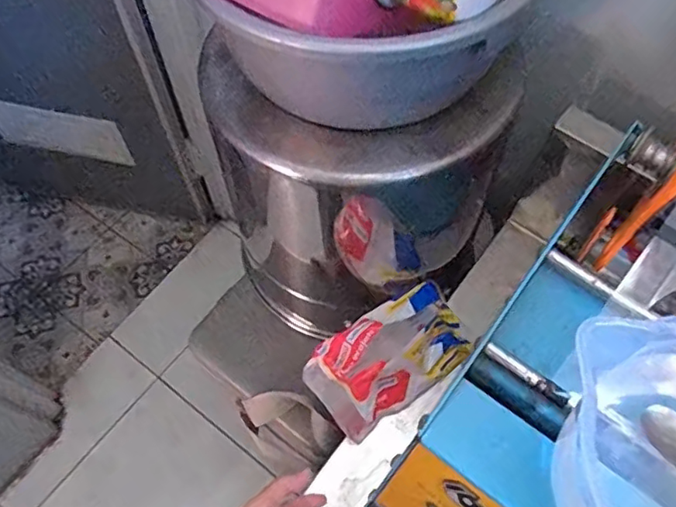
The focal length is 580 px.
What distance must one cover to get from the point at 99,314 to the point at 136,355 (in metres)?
0.166

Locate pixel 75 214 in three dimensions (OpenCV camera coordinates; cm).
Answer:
(-70.8, -10.6, 156.0)

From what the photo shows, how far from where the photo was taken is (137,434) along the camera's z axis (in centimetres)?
129.7

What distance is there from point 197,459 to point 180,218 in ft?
2.083

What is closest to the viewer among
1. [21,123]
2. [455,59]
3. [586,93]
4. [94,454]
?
[455,59]

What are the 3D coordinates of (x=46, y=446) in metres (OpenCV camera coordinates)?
(-0.636, 0.422, 1.262)

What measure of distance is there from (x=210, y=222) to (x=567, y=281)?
131.2cm

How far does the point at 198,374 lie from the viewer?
136.2 centimetres

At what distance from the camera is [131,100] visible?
4.659ft

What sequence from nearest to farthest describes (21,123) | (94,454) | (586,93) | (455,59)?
(455,59) → (586,93) → (94,454) → (21,123)

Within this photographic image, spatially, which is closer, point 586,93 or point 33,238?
point 586,93

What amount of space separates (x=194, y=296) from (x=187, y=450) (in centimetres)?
36.6

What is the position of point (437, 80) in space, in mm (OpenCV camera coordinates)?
(78, -135, 451)

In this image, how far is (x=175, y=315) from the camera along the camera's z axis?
141.8cm

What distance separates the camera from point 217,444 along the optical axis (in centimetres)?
127.5

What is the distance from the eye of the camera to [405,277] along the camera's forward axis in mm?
669

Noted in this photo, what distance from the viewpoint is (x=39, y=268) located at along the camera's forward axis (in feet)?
5.016

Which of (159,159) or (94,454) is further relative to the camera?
(159,159)

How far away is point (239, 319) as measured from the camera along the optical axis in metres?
0.813

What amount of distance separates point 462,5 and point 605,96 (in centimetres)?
31.5

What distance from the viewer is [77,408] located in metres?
1.324

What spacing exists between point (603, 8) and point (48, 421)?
4.256 feet

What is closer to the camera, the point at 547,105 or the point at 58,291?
the point at 547,105
